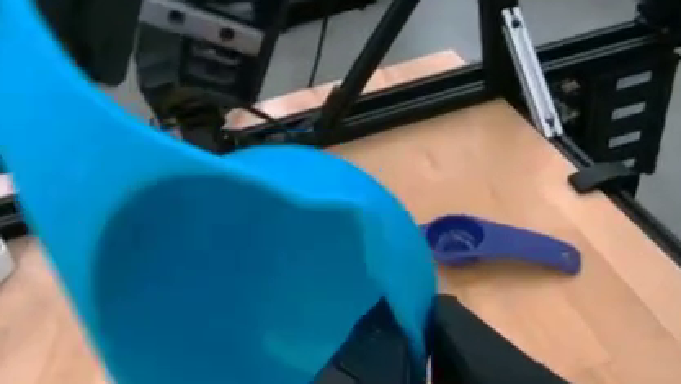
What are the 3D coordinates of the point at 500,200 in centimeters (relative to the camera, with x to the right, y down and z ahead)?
(15.1, 0.8, 49.1)

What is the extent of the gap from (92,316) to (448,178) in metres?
0.457

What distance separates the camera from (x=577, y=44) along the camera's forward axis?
67.2cm

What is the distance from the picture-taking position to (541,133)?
565 mm

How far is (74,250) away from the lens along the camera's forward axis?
105 millimetres

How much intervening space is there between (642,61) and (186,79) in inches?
24.25

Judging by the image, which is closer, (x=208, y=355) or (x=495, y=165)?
(x=208, y=355)

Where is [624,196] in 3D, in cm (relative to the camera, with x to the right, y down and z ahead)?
(25.4, 0.4, 45.7)

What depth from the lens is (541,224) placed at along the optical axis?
17.81 inches

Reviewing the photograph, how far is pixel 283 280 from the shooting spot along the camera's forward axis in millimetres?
126

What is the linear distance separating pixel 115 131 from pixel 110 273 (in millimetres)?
31

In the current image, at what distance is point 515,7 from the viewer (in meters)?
0.583

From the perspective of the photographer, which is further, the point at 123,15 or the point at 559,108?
the point at 559,108

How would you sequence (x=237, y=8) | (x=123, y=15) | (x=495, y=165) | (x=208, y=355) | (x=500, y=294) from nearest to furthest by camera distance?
(x=208, y=355) < (x=123, y=15) < (x=237, y=8) < (x=500, y=294) < (x=495, y=165)

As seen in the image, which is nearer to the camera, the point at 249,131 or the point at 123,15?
the point at 123,15

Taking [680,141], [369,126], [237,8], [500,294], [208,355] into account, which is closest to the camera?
[208,355]

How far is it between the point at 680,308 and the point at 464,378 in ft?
1.183

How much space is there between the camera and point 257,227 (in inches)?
4.75

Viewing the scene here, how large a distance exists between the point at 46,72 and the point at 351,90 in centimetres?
53.7

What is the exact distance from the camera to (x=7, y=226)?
2.011 ft

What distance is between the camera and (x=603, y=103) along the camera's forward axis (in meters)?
0.665

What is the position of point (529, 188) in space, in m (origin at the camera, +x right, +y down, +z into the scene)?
(0.181, -0.003, 0.496)

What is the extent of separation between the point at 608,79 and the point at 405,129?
265 mm
